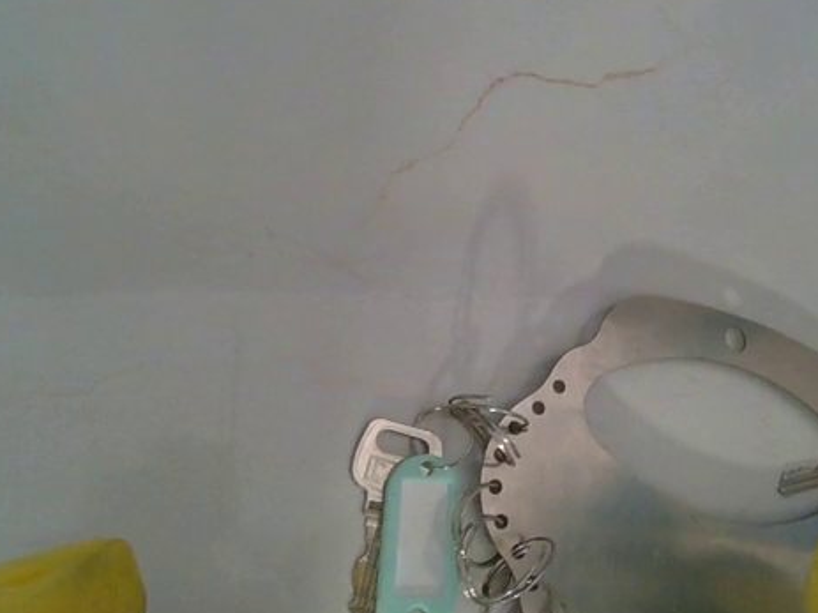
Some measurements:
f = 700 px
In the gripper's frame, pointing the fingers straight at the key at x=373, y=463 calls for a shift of 3 cm left and 5 cm down.
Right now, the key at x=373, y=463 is 10 cm from the gripper tips.
